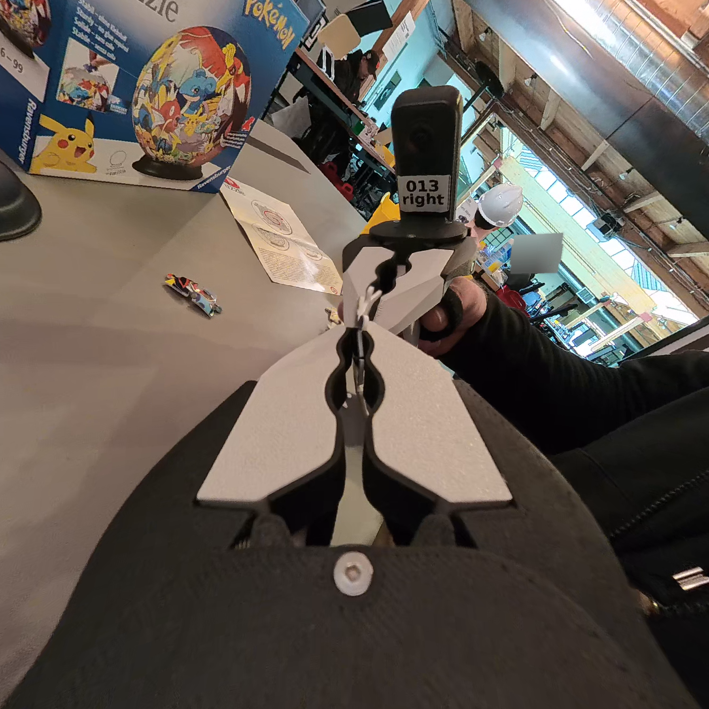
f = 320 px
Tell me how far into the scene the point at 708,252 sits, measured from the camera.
457.7 centimetres or so.
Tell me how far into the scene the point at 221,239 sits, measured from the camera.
32.7 centimetres or so.
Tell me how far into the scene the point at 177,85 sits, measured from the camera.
24.6 centimetres or so.
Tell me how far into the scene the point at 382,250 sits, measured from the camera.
22.0 centimetres or so.
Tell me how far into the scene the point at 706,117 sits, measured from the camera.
257.4 centimetres or so.
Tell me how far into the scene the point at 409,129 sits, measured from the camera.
20.9 centimetres or so.
